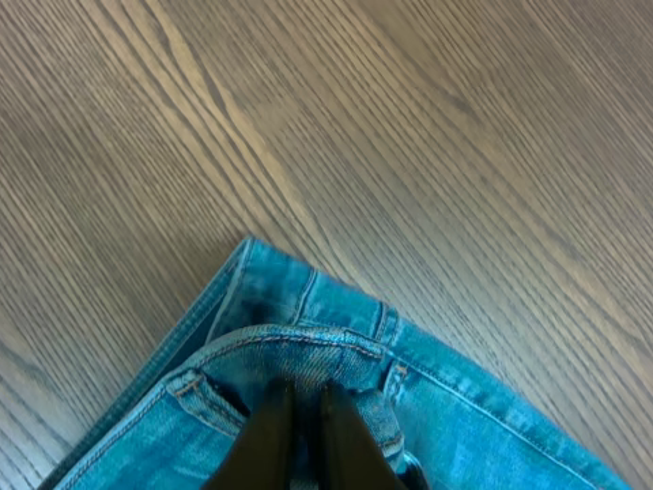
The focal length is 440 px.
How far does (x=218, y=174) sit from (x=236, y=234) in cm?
3.5

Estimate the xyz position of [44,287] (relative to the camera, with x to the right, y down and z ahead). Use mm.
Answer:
(-147, 22, 223)

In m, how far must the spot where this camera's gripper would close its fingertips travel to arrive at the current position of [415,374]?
0.167

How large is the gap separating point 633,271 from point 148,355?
295 millimetres

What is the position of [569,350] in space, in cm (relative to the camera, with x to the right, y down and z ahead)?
(14.6, 6.3, 27.0)

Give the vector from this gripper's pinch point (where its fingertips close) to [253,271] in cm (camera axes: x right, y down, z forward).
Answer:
(-3.5, -1.9, 14.7)

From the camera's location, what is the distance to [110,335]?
22.6 centimetres

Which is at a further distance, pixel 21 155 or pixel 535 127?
pixel 535 127

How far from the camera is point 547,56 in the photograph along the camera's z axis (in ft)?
0.963

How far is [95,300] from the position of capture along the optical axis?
227 mm

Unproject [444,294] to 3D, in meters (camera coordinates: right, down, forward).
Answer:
(0.068, 0.029, 0.261)

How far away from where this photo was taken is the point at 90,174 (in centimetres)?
23.5

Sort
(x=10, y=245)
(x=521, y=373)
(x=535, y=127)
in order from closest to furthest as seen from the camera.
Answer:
(x=10, y=245) < (x=521, y=373) < (x=535, y=127)

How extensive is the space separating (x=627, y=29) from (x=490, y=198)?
162mm

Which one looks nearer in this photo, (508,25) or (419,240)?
(419,240)

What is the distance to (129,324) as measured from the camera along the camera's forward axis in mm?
229

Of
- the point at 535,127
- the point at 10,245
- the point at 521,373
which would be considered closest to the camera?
the point at 10,245

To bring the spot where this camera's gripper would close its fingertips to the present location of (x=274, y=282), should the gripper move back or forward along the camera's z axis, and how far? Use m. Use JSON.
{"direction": "forward", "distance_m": 0.147}

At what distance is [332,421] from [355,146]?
20.9 cm

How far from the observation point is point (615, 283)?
0.281 metres

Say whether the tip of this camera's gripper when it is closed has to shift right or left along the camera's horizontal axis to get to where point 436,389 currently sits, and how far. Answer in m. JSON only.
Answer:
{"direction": "right", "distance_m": 0.066}

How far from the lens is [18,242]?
0.224 m

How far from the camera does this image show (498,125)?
0.281 meters

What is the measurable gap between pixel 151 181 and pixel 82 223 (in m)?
0.043

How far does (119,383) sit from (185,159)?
124 millimetres

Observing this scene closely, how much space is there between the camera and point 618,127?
0.296 metres

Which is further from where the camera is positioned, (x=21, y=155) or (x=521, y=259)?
(x=521, y=259)
